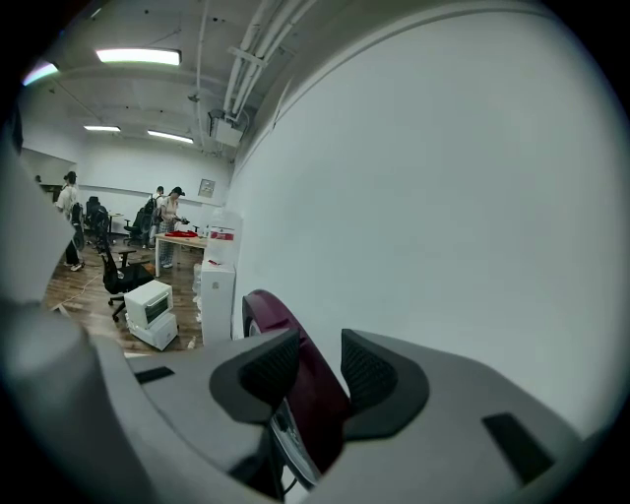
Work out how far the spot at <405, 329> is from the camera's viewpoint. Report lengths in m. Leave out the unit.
0.194
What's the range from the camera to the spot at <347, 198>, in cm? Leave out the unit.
31.3
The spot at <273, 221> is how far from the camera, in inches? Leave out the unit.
25.2
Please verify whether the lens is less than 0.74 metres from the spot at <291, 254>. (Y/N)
Y
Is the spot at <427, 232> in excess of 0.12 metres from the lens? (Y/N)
Y
